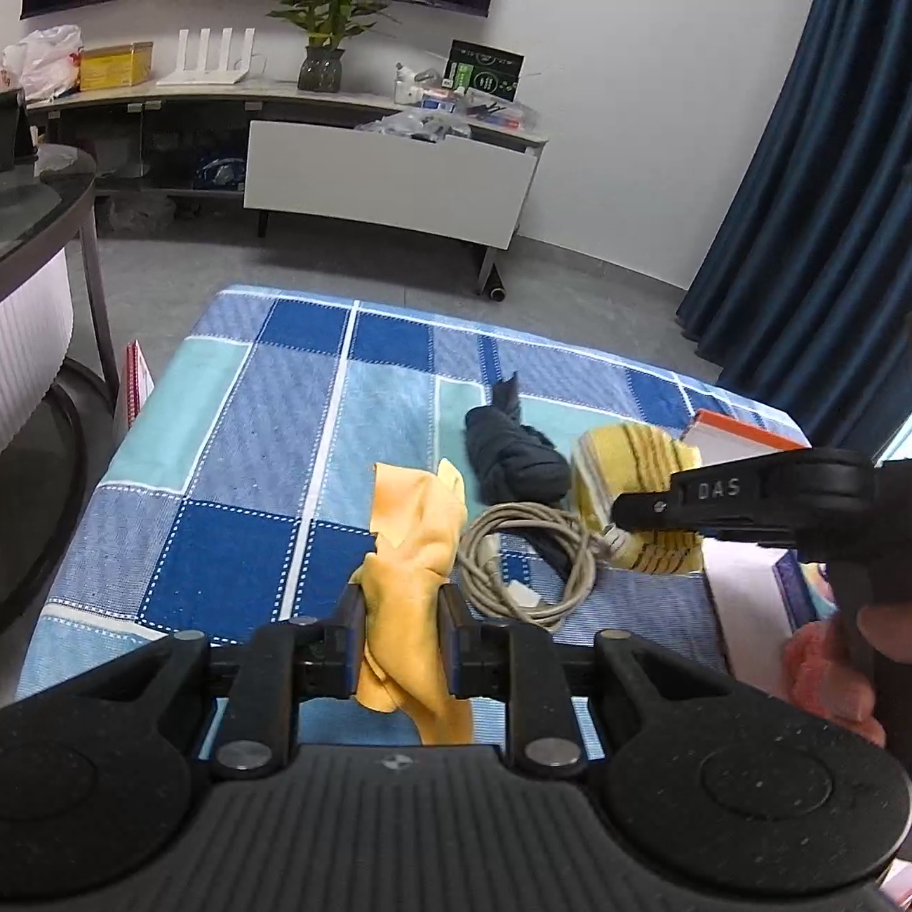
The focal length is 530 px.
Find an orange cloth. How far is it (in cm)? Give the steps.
Location: (417, 541)
Edges: (406, 468), (413, 725)
Size in pixels = sqrt((413 - 406)**2 + (725 - 468)**2) = 257 px
Physical size ~ 7.9 cm
Depth = focal length * physical size / size in pixels = 530 * 7.9 / 257 = 16.3 cm
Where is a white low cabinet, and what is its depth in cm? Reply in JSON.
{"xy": [389, 183], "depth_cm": 98.6}
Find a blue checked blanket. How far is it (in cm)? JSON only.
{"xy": [277, 436], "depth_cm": 28.4}
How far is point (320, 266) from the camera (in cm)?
125.0
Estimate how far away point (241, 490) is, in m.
0.254
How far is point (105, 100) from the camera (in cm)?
87.0
